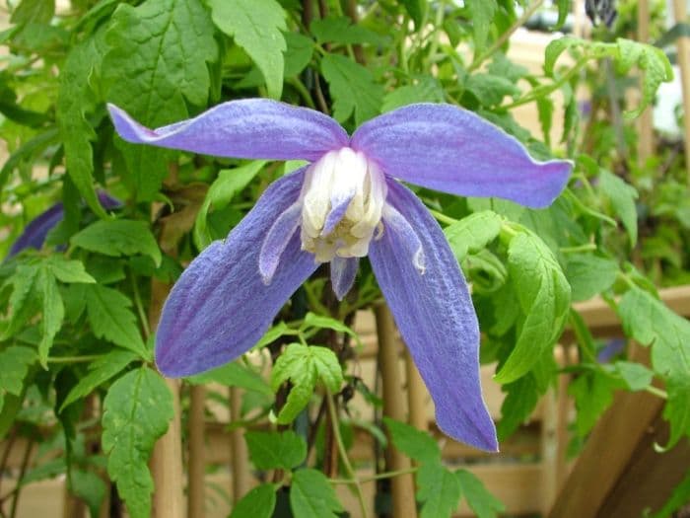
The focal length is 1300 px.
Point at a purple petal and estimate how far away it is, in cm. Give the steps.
Location: (434, 320)
Edge pixels: (390, 182), (477, 446)
Span in pixels = sqrt((477 - 390)^2 + (446 - 182)^2) = 278 px
Real span: about 4.6 cm
Distance = focal length * real span / span in pixels = 1300 * 4.6 / 278 = 21.5 cm
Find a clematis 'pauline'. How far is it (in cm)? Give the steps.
Location: (346, 233)
Edge pixels: (117, 130), (551, 201)
Span in pixels = sqrt((551 - 117)^2 + (201 - 130)^2) = 440 px
Real span: about 7.3 cm
Distance = focal length * real span / span in pixels = 1300 * 7.3 / 440 = 21.6 cm
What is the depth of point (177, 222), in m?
0.289
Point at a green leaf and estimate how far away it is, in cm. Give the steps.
Location: (77, 115)
Edge pixels: (79, 44), (99, 216)
Span in pixels = sqrt((99 - 79)^2 + (216 - 44)^2) = 173 px
Real span: about 3.3 cm
Distance = focal length * real span / span in pixels = 1300 * 3.3 / 173 = 24.8 cm
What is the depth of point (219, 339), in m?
0.221
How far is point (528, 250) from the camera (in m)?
0.227
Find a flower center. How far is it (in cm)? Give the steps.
Location: (341, 205)
Edge pixels: (330, 259), (353, 150)
Span in pixels = sqrt((353 - 330)^2 + (259 - 150)^2) = 111 px
Real span: about 1.8 cm
Distance = focal length * real span / span in pixels = 1300 * 1.8 / 111 = 21.1 cm
